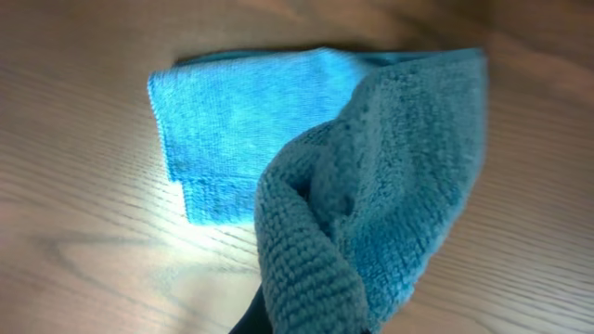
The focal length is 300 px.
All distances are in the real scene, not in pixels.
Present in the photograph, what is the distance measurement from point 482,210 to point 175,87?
20.8cm

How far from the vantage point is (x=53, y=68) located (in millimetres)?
188

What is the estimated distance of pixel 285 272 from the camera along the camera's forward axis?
0.244ft

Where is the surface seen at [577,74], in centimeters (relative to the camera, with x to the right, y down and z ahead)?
(15.6, -5.0, 16.4)

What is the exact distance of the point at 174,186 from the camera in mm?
213

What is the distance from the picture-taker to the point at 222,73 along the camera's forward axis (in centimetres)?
17.1

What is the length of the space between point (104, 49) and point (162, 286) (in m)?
0.184

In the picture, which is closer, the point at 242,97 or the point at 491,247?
the point at 242,97

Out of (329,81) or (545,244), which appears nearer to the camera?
(329,81)

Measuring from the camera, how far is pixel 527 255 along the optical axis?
20.9 cm

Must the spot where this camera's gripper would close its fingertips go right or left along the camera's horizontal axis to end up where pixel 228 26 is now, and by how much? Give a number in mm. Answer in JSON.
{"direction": "left", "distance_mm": 37}

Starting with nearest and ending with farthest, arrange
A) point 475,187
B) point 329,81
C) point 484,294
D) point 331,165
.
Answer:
point 331,165 < point 329,81 < point 475,187 < point 484,294

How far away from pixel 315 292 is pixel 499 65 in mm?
170

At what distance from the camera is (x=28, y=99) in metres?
0.198

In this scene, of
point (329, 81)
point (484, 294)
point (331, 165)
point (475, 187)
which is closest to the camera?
point (331, 165)

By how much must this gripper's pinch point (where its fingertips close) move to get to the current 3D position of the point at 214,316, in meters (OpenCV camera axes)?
(-0.068, 0.095, 0.163)

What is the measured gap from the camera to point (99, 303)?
264 millimetres

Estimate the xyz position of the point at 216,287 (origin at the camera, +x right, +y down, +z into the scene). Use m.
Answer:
(-0.063, 0.099, 0.244)

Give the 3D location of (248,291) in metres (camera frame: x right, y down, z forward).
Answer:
(-0.037, 0.102, 0.243)

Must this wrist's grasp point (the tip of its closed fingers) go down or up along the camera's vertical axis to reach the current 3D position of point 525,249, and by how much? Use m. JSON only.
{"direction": "down", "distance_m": 0.023}

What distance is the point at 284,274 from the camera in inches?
2.92

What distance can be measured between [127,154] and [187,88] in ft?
0.239

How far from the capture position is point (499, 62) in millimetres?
166

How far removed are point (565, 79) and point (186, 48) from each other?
0.708 ft

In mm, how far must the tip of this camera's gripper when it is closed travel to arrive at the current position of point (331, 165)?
37

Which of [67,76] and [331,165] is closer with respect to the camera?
[331,165]
